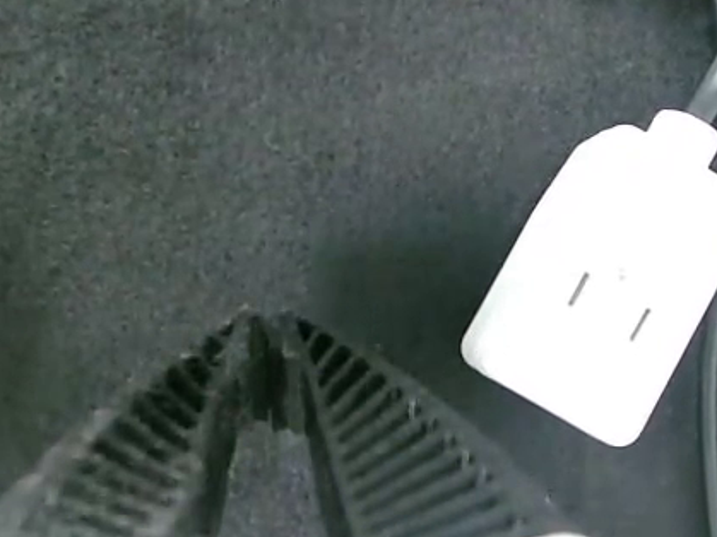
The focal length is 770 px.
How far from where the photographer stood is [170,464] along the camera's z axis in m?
0.096

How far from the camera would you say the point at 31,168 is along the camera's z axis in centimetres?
14.3

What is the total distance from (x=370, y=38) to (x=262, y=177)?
3.3cm

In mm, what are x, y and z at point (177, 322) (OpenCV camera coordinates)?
(-34, 10, 146)

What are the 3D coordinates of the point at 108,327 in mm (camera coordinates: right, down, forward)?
(-47, 11, 145)

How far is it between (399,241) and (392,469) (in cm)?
6.0

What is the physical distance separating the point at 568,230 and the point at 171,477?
8.0cm

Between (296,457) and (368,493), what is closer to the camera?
(368,493)

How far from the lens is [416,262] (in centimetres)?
14.9

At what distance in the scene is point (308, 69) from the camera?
5.72 inches

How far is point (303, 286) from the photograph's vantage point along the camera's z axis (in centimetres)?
14.7

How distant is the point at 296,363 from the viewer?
120 mm

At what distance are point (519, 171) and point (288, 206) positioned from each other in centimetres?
4.5

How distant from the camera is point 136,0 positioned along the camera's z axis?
0.142 meters

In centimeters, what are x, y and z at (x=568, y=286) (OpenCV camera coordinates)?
(3.6, 0.3, 13.5)

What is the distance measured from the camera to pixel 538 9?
0.148 meters

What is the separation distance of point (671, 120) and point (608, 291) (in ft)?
0.106

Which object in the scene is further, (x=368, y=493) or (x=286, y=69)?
(x=286, y=69)

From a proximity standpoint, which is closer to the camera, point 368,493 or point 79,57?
point 368,493

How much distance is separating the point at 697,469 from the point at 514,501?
0.079 metres

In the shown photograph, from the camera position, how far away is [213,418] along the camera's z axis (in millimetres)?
105
